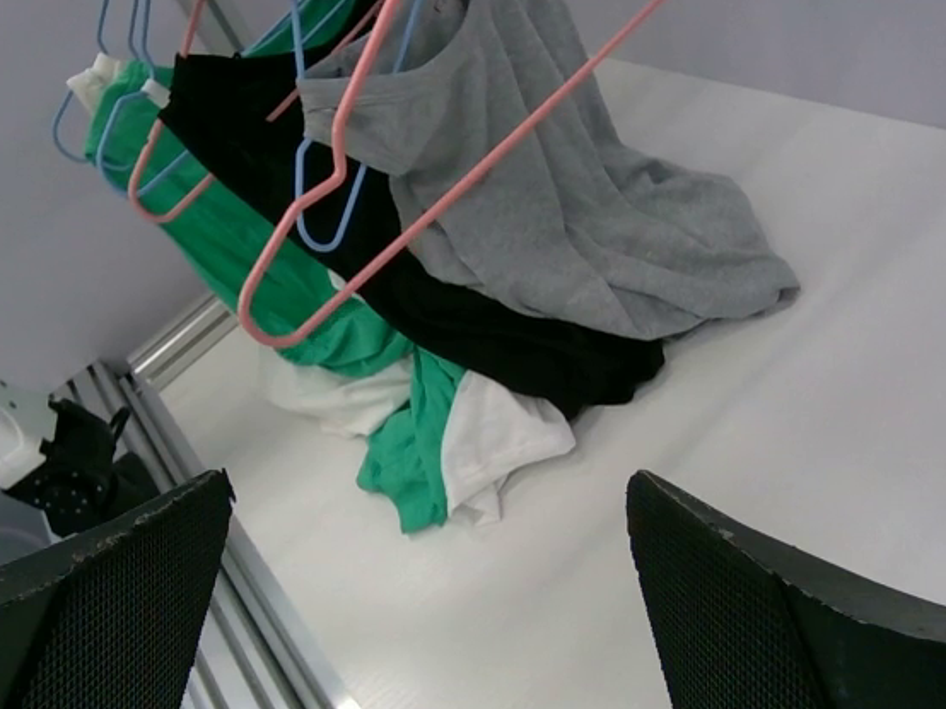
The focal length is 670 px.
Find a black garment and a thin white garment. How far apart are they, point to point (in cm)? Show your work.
Black garment: at (579, 368), depth ≈ 52.6 cm
Thin white garment: at (499, 433), depth ≈ 50.6 cm
Gap in the image plane ≈ 8.2 cm
Depth gap = 52.6 − 50.6 = 2.0 cm
Total distance = √(gap in the image plane² + depth gap²) = √(8.2² + 2.0²) = 8.4 cm
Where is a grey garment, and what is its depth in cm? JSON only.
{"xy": [595, 233], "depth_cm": 56.0}
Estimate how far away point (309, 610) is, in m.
0.53
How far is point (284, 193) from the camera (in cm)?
43.4
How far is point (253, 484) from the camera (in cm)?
63.6
